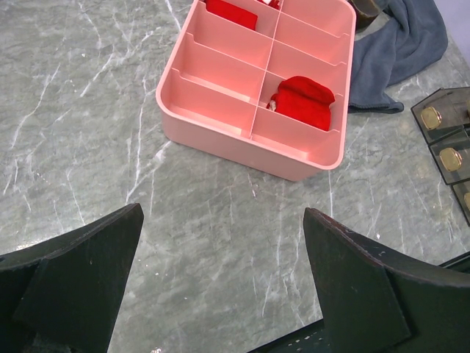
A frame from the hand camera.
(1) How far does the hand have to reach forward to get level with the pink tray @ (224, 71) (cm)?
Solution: 29.3 cm
